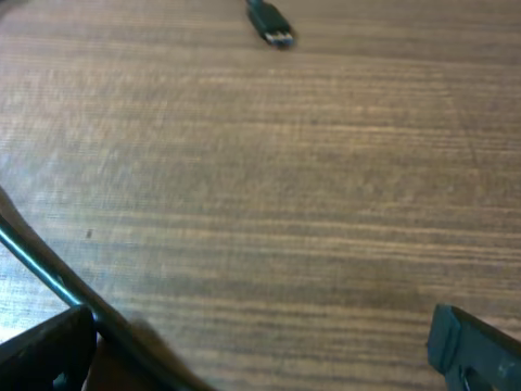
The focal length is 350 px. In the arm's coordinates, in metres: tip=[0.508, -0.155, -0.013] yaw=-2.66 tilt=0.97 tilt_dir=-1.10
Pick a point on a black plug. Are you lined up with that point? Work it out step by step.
Black plug: pixel (269, 23)
Going straight down, the gripper lands at: (266, 328)
Error right in the picture ≈ 0.001 m
Error up in the picture ≈ 0.142 m
Picture right, in the arm's axes = (cos(yaw), sin(yaw)) = (cos(-2.66), sin(-2.66)) = (-0.886, -0.463)
Picture up, in the arm's axes = (-sin(yaw), cos(yaw)) = (0.463, -0.886)
Move = error right · picture right + error up · picture up = 0.001 · (-0.886, -0.463) + 0.142 · (0.463, -0.886) = (0.065, -0.126) m
Goal = tip + move = (0.508, -0.155) + (0.065, -0.126) = (0.573, -0.281) m
Distance to move = √(0.065² + (-0.126)²) = 0.142 m
Lined up (within 0.02 m)? 0.142 ≥ 0.02, so no
